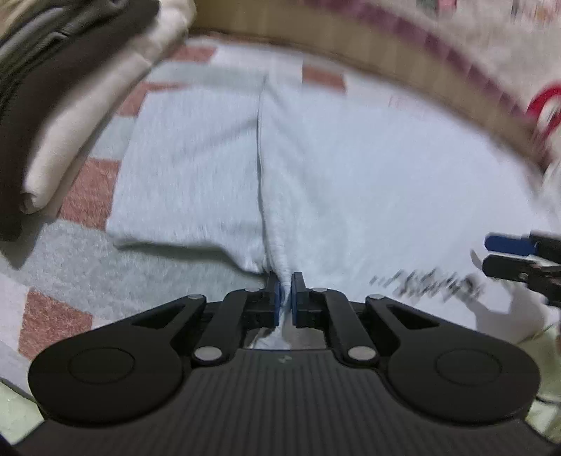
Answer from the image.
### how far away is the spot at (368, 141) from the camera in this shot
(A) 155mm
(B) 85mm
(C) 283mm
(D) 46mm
(C) 283mm

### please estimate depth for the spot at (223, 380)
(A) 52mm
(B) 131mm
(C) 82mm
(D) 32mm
(A) 52mm

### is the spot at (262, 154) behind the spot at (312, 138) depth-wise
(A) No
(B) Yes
(A) No

